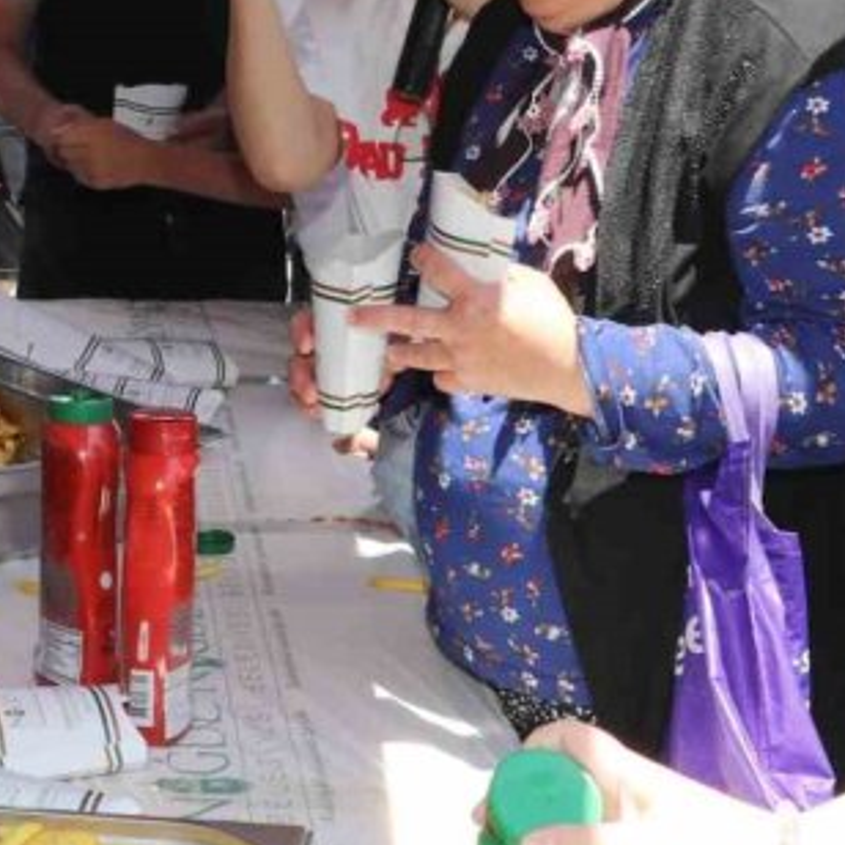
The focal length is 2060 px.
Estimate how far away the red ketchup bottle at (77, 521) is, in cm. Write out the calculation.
Opposite edges: (81, 390), (75, 685)
Physical span ≈ 24.8 cm
Span in pixels = √((81 − 75)² + (685 − 390)²) = 295 px
Distance from the camera = focal length × physical span / span in pixels = 2060 × 24.8 / 295 = 173.2 cm
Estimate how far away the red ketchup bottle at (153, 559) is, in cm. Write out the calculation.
Opposite edges: (164, 410), (149, 745)
Physical span ≈ 27.4 cm
Span in pixels = √((164 − 149)² + (745 − 410)²) = 335 px
Distance from the camera = focal length × physical span / span in pixels = 2060 × 27.4 / 335 = 168.5 cm
